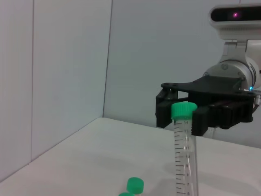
Depth reading at the spot at pixel 163,190? A rough figure will do.
Answer:
roughly 504 mm
Does the camera see the spot at pixel 78,15 from a shorter distance than the spot at pixel 113,181?
Answer:
no
Can you see whether the spot at pixel 124,150 or the spot at pixel 40,34 is farther from the camera?
Answer:
the spot at pixel 124,150
depth from camera for the spot at pixel 129,125
A rough figure will do.
Answer:
roughly 840 mm
What is the distance between the camera and the spot at pixel 117,118? A rough figure will do.
Answer:
roughly 903 mm
